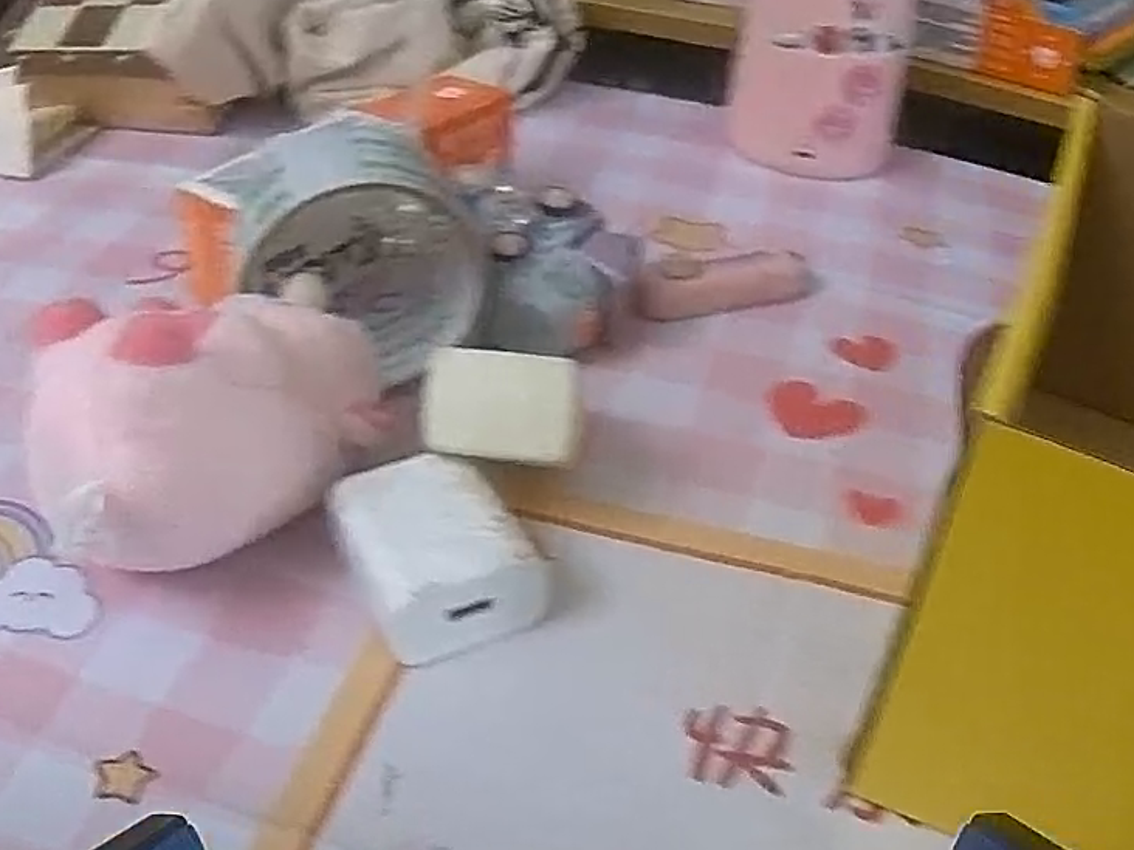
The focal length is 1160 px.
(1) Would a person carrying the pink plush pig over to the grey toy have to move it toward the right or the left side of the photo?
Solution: Right.
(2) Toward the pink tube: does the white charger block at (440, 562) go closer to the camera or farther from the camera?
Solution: Farther.
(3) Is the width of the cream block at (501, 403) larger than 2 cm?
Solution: Yes.
